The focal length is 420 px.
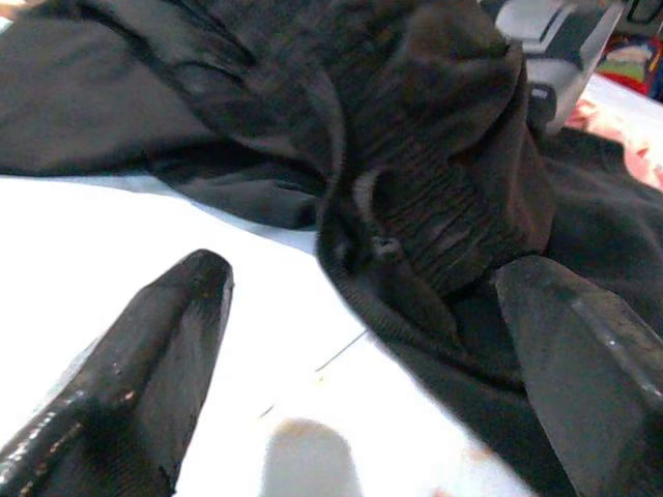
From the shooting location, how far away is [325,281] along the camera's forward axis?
154mm

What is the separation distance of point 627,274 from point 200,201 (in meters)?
0.172

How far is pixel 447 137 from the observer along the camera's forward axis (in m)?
0.148

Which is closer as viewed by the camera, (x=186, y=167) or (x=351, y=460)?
(x=351, y=460)

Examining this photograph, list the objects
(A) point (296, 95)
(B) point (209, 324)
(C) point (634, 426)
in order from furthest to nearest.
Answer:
(A) point (296, 95), (B) point (209, 324), (C) point (634, 426)

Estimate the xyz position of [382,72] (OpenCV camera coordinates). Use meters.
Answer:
(0.017, -0.061, 0.147)

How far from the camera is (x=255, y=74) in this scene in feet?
0.562

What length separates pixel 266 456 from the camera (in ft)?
0.361

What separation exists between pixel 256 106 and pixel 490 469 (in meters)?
0.156

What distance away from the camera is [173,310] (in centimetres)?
6.9

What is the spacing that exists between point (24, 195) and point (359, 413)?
160mm

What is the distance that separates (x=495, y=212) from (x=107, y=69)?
20.5 centimetres

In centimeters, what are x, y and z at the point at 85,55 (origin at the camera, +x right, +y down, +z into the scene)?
(-13.5, -10.3, 22.6)

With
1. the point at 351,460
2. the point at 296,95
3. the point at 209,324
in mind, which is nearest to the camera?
the point at 209,324

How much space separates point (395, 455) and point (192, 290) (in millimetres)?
76

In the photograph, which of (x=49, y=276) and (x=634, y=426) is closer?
(x=634, y=426)

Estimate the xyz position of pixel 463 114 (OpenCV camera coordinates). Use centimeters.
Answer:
(4.7, -4.7, 15.0)

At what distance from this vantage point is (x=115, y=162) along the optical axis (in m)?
0.195

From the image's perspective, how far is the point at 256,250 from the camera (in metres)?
0.160

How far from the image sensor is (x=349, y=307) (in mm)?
145

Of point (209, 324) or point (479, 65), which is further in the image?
point (479, 65)

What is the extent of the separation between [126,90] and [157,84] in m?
0.018

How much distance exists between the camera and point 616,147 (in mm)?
235
